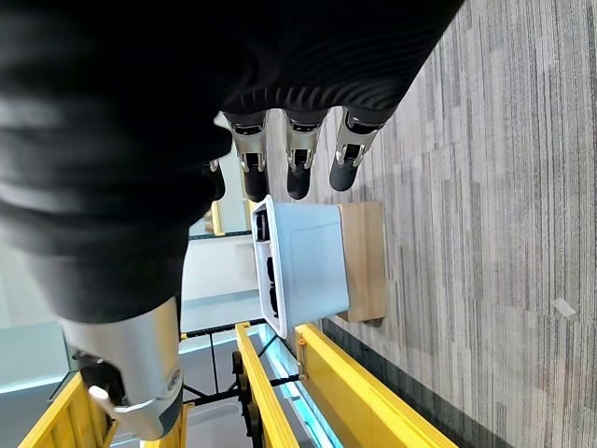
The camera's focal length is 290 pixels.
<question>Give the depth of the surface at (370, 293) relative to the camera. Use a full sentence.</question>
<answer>Looking through the camera, the surface at (370, 293) is about 1.031 m away.</answer>
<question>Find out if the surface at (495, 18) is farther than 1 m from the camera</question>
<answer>No.</answer>
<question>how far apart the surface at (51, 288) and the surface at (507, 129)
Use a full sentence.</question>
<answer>Going straight from the surface at (51, 288) to the surface at (507, 129) covers 0.778 m.</answer>
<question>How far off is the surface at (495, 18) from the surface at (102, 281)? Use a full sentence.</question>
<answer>The estimated distance from the surface at (495, 18) to the surface at (102, 281) is 0.830 m.</answer>
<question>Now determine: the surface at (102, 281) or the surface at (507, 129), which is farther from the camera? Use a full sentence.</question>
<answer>Comparing the surface at (507, 129) and the surface at (102, 281), the more distant object is the surface at (507, 129).</answer>
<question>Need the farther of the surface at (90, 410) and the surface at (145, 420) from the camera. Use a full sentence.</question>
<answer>As for the surface at (90, 410) and the surface at (145, 420), the farther away is the surface at (90, 410).</answer>
